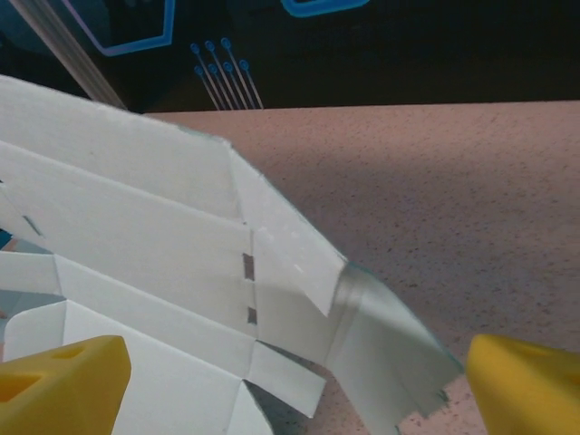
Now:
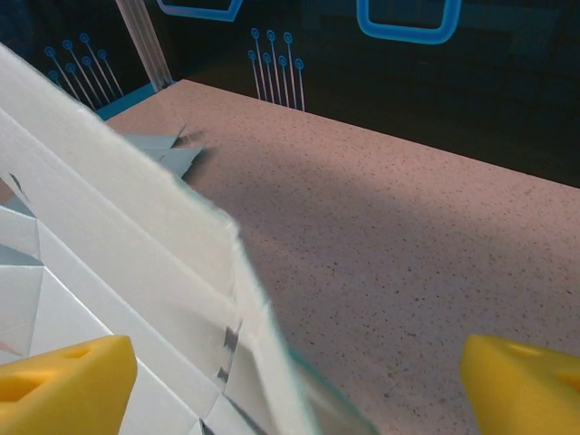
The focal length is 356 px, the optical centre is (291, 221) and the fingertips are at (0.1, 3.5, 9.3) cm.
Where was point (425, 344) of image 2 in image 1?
[428, 291]
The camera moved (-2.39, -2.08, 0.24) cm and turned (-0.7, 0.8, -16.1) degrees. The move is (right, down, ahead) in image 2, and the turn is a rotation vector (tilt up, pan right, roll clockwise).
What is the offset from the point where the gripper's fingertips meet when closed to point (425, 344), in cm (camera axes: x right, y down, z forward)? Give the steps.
Match in image 1: (428, 291)
Lens distortion: small
Without the rotation = (428, 291) rotated by (0.7, -0.8, 16.1) degrees = (398, 320)
Disparity in x = 398 - 425 = -27 px
Pixels from centre = 398 - 291 = 107 px
Depth = (focal length * move right - pixels from centre * move ahead) / disparity = (356 * (-2.39) - 107 * 0.24) / (-27) = (-850.84 - 25.68) / (-27) = -876.52 / (-27) = 32.5 cm
Right of the camera ≈ 12.4 cm
Down from the camera ≈ 11.4 cm
Offset = (right, down, depth) - fingertips = (12.4, 11.4, 32.5) - (0.1, 3.5, 9.3) = (12.3, 7.9, 23.2) cm
Between the fingers? no
